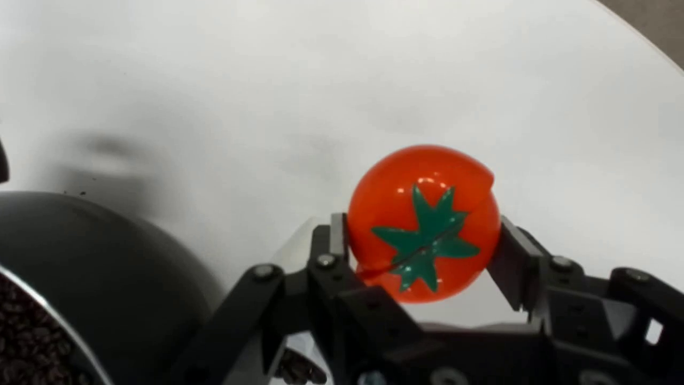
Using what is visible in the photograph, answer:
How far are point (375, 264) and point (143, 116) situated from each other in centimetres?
18.4

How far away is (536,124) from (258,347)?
0.187m

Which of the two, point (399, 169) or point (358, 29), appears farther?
point (358, 29)

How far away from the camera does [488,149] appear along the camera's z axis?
0.715 feet

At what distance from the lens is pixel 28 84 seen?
0.830 feet

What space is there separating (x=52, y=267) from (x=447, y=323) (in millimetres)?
209

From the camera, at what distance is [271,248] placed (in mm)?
249

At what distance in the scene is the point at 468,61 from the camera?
21.1 cm

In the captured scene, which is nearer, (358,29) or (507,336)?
(507,336)

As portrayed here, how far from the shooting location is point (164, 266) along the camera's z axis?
23.3cm

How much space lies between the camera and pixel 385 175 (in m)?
0.144

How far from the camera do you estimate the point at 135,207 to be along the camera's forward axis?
25.7 centimetres

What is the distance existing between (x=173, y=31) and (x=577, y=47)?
0.737 ft

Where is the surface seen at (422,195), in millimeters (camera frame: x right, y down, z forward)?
(28, 1, 139)

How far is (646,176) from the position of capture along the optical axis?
20.8cm

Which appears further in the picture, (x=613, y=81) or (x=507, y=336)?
(x=613, y=81)

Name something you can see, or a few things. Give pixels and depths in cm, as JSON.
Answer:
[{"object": "white table", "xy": [240, 96], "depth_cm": 23.4}, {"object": "black pot", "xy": [123, 267], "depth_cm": 20.7}, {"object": "tomato", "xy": [422, 224], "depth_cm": 14.1}]

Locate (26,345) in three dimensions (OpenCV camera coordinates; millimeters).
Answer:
(-230, 111, 286)
